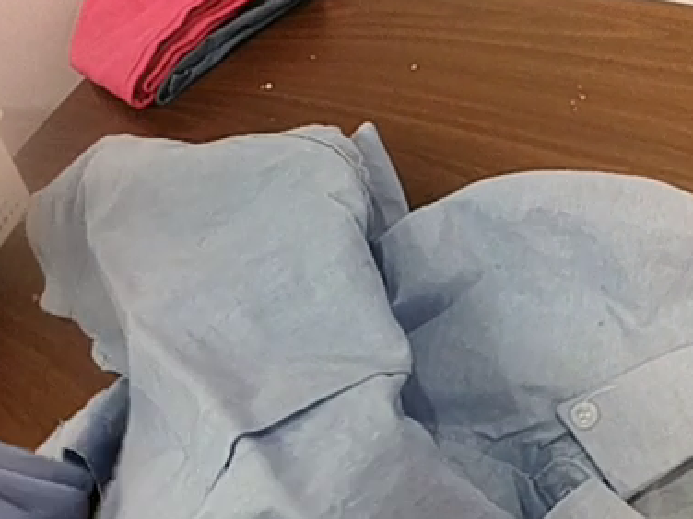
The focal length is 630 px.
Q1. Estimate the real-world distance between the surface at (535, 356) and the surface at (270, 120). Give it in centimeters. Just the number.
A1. 32.2

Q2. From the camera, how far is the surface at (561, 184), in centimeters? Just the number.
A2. 28.4

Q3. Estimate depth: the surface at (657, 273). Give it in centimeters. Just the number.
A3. 26.6

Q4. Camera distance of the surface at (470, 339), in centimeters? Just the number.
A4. 28.8

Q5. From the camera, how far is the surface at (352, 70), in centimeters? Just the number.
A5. 51.0

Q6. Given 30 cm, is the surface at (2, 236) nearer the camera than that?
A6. Nope

